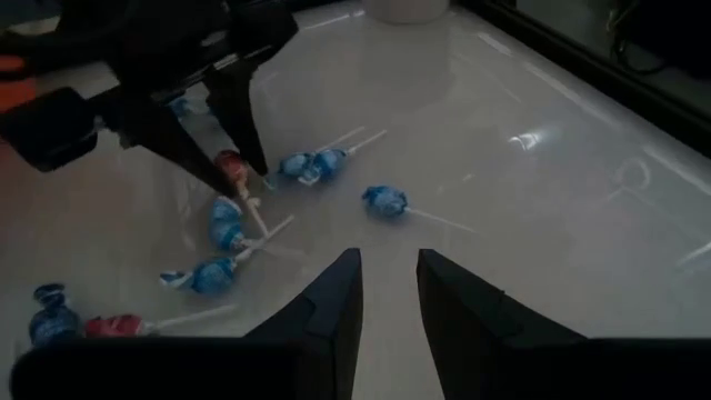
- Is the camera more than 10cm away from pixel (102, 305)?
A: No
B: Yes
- B
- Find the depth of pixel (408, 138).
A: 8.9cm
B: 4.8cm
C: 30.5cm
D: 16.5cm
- C
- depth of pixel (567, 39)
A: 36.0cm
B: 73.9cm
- A
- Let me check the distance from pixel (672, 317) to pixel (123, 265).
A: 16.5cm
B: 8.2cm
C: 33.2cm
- C
